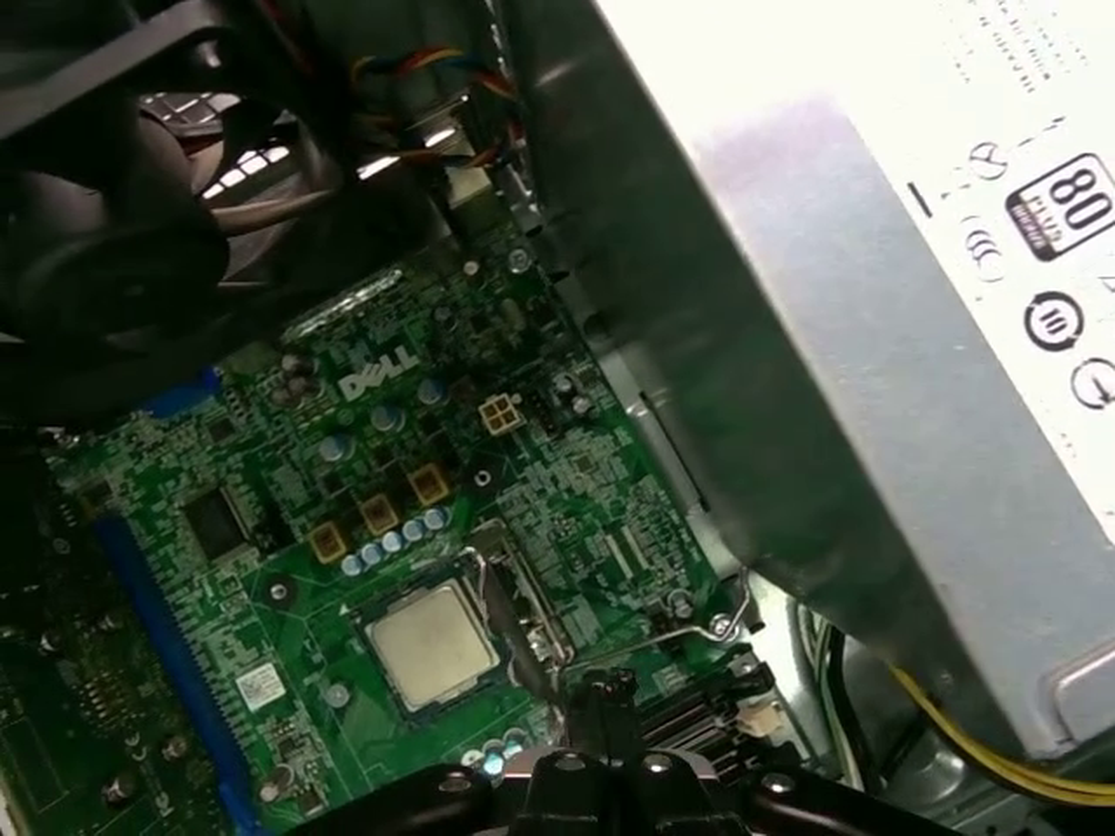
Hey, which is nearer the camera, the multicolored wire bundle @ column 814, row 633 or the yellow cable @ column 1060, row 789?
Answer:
The yellow cable.
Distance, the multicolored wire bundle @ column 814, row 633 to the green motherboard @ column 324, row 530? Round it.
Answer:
6 inches.
